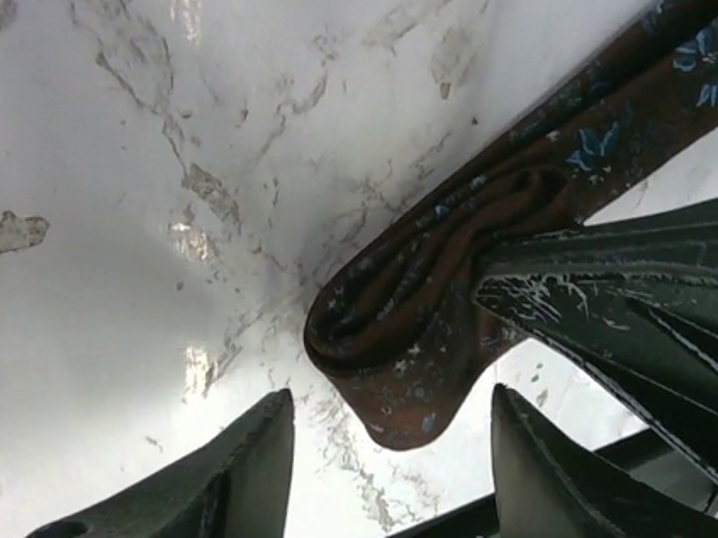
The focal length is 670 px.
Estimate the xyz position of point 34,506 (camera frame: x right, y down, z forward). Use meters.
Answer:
(-0.074, 0.054, 0.152)

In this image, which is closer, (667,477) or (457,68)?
(457,68)

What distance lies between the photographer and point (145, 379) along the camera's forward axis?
149mm

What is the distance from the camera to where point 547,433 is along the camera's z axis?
111 mm

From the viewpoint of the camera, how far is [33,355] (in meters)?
0.133

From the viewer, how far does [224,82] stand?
12.5cm

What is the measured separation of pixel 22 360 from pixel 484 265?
99 mm

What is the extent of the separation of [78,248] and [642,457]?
0.284 m

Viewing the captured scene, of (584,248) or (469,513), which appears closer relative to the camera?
(584,248)

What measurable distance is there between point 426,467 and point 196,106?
14.9 centimetres

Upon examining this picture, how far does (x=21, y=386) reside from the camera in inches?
5.32

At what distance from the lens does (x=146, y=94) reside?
4.69 inches

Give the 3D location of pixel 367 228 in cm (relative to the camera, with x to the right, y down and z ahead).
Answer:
(0.2, -0.9, 15.8)

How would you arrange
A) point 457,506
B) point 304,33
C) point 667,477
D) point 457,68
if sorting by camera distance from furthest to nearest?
point 667,477 → point 457,506 → point 457,68 → point 304,33

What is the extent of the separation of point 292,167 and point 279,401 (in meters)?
0.048

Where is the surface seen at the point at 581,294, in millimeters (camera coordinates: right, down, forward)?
(48, 6, 142)

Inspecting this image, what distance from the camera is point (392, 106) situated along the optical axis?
5.68 inches

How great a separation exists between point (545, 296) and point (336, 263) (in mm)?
49

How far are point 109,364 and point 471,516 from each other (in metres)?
0.179

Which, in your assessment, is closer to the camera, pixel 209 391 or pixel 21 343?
pixel 21 343

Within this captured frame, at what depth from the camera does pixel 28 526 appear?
154 millimetres

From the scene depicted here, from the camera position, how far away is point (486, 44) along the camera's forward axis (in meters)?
0.148

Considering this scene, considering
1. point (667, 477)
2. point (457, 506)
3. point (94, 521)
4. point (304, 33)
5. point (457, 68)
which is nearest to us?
point (94, 521)
